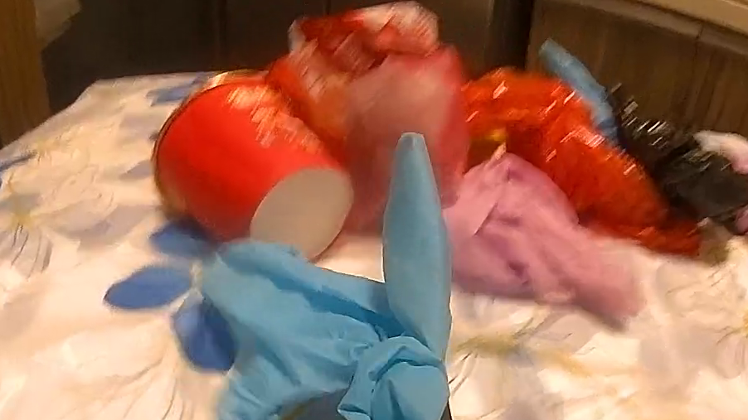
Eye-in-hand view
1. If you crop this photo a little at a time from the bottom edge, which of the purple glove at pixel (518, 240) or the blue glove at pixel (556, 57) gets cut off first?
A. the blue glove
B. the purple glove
B.
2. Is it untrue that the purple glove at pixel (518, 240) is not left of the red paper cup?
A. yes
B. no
B.
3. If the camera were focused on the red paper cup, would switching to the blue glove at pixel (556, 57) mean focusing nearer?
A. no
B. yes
A.
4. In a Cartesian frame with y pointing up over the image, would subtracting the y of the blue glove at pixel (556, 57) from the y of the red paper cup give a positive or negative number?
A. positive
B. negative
B.
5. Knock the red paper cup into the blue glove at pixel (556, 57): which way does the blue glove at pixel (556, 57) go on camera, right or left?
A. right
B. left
A.
